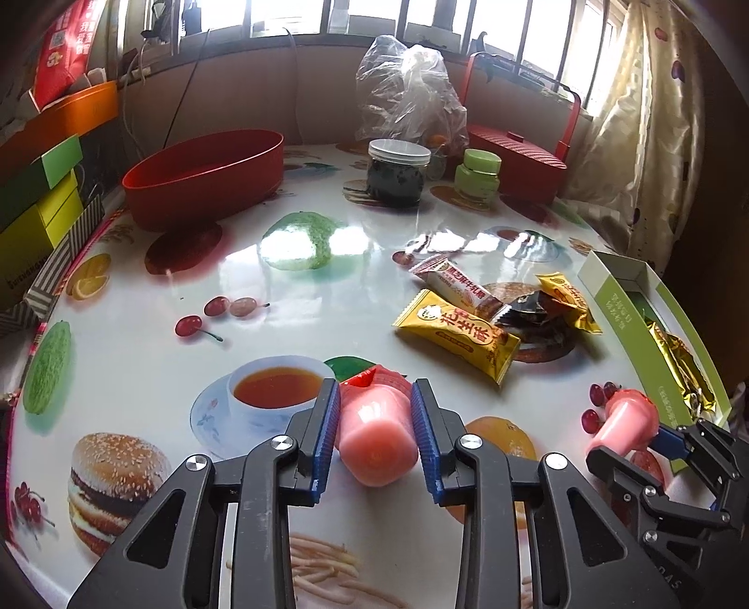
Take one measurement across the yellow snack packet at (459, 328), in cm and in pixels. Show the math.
Real size ≈ 2.7 cm
Opposite edges: (448, 350), (468, 312)
Size in the image = √((468 − 448)² + (350 − 312)²) = 43 px
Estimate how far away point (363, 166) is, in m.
0.381
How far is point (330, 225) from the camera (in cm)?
26.0
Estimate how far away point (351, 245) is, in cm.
24.2
